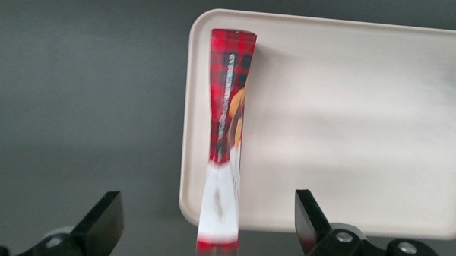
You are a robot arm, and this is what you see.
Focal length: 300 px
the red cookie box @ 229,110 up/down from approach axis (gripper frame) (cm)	2.5 up
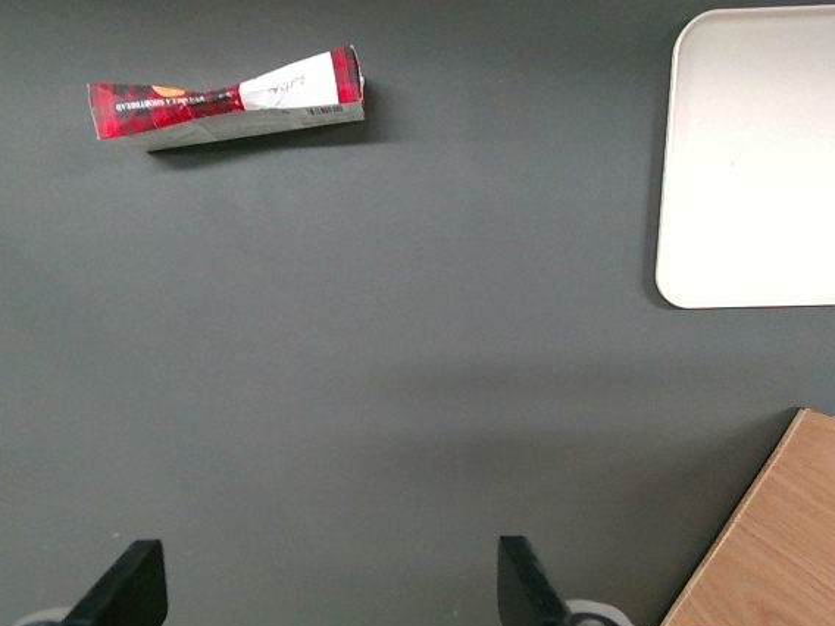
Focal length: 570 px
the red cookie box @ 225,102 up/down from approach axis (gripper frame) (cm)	20.3 up
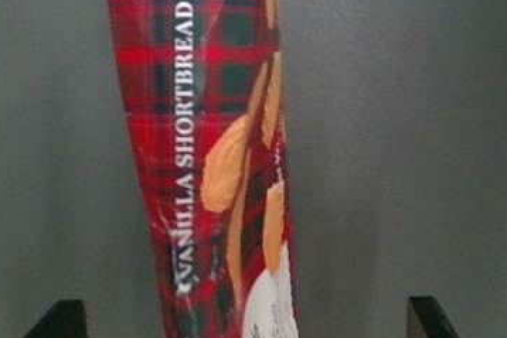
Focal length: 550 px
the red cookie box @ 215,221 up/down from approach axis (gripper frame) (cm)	3.0 up
